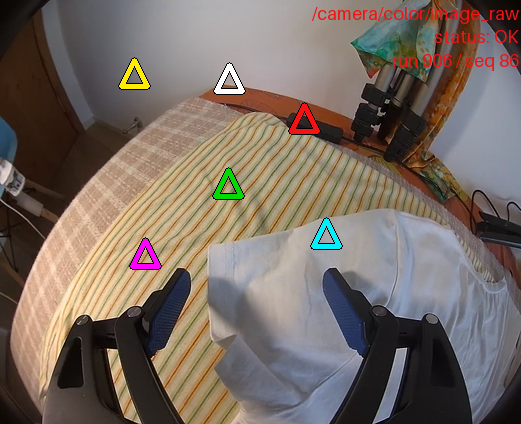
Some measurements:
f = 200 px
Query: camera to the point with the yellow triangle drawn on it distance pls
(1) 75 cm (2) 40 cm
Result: (2)
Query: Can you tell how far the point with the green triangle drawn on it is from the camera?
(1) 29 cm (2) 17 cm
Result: (2)
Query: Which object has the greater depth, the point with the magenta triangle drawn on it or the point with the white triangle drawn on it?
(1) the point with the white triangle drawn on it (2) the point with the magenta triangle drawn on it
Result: (1)
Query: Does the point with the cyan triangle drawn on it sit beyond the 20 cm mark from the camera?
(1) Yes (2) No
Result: (2)
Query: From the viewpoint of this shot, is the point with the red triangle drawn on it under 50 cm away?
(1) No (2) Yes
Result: (2)
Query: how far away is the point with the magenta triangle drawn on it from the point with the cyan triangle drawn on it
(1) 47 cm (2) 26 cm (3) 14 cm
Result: (3)
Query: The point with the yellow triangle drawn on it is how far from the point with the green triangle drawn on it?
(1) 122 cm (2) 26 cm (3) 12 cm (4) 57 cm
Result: (4)
